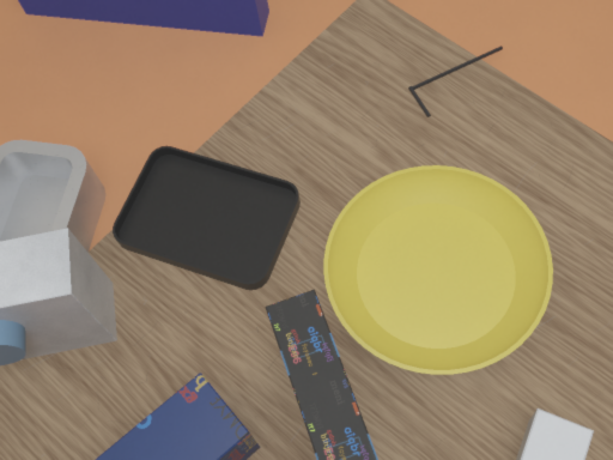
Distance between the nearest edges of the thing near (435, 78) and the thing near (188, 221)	100 mm
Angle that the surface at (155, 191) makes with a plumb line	90 degrees
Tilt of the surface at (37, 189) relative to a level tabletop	0 degrees
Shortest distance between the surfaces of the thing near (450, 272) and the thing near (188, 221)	29 mm
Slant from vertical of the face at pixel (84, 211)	0 degrees
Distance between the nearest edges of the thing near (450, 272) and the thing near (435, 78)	48 mm
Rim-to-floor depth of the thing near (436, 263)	14 mm
